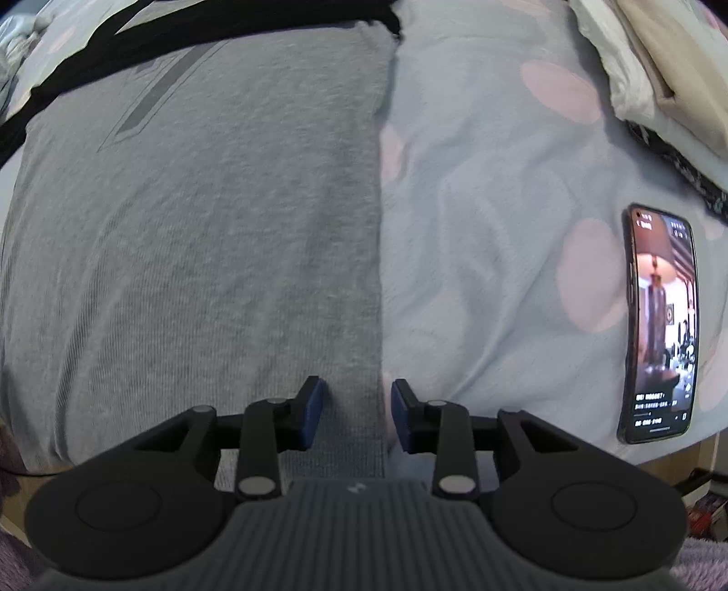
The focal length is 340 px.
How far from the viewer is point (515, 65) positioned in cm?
19.2

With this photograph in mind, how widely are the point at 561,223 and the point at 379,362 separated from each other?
134mm

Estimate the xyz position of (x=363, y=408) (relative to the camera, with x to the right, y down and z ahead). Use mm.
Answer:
(2, 50, 164)

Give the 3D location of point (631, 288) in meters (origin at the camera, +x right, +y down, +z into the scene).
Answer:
(0.171, -0.012, 0.165)

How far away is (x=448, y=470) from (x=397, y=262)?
125mm

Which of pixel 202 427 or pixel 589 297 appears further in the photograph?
pixel 589 297

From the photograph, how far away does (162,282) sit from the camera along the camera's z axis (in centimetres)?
17.4

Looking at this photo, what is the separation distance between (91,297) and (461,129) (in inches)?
10.28

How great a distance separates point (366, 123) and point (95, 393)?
24.1 centimetres

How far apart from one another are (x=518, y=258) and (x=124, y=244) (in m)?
0.24

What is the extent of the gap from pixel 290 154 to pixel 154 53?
203mm

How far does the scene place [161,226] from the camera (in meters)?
0.18

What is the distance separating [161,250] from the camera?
175mm

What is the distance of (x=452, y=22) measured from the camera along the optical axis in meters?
0.20

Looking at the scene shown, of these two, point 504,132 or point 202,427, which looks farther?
point 504,132

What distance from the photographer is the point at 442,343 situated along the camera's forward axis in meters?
0.17

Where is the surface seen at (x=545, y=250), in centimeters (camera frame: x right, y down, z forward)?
(10.4, -3.2, 17.0)

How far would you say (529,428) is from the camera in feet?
0.26

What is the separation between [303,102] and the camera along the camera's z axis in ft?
0.61

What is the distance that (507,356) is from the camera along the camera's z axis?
6.50 inches
